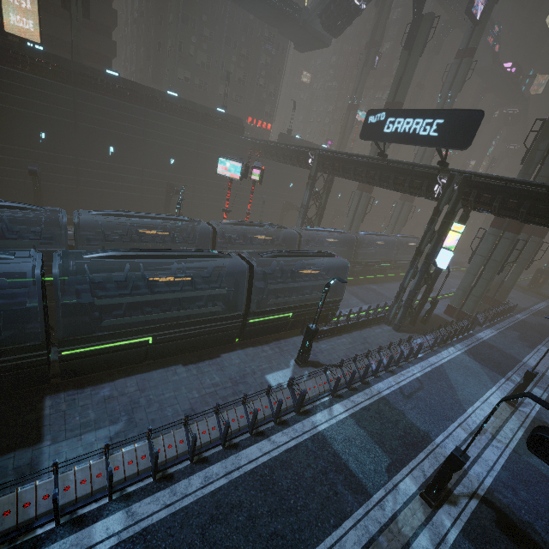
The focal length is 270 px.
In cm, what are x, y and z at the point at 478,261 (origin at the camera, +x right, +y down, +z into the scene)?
(1872, -122, 2522)

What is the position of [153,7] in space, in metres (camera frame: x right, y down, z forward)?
(-16.12, -35.74, 36.72)

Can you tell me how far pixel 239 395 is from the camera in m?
12.5

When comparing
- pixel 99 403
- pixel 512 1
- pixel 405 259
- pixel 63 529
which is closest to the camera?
pixel 63 529

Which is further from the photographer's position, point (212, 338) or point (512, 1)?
point (512, 1)

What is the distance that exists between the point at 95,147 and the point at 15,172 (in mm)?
7095

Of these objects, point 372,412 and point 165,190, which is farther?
point 165,190

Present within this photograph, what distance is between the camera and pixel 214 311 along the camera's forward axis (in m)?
14.6

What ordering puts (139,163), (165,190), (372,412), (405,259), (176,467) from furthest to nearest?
(405,259) → (165,190) → (139,163) → (372,412) → (176,467)

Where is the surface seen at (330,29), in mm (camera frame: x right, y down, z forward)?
(6742, -29386, 32938)

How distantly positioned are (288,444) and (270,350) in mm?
5710

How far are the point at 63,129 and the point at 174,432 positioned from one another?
30.0 metres

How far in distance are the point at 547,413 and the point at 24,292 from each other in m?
27.9

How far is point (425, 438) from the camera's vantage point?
1271 cm

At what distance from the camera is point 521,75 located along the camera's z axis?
2468 inches

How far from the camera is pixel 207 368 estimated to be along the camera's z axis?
1359cm

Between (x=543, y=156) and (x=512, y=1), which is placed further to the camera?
(x=512, y=1)

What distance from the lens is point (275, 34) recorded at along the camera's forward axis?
41.6 metres

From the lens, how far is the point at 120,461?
842 cm

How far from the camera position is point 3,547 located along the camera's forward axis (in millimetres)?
6652

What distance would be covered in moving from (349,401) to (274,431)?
14.9 ft

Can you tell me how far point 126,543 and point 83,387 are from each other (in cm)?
598

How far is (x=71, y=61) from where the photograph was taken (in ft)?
82.0
